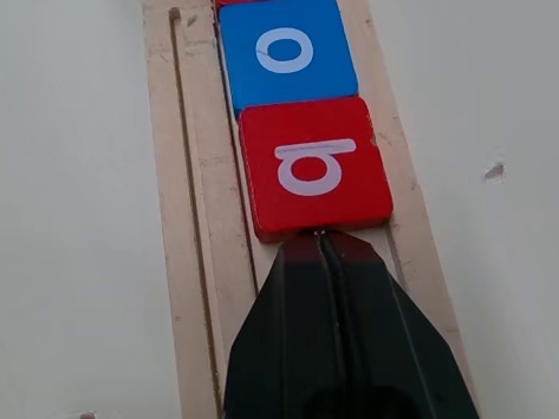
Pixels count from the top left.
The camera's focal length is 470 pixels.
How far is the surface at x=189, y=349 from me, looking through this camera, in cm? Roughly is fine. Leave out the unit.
10
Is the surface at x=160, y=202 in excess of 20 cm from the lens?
no
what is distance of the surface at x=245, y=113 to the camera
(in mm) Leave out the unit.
112
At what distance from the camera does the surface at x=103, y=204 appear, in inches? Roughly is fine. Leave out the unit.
5
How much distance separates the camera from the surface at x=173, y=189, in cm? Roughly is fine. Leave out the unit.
11
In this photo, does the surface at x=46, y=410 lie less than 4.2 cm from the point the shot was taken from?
no
